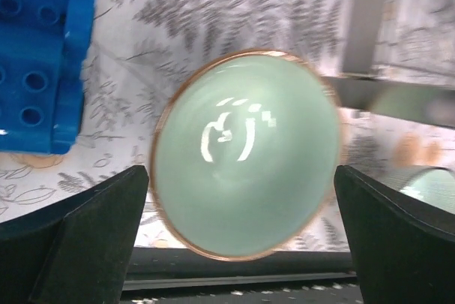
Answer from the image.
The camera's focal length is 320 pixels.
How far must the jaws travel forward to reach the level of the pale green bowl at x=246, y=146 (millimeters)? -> Approx. 50 millimeters.
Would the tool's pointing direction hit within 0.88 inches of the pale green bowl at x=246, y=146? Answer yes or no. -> No.
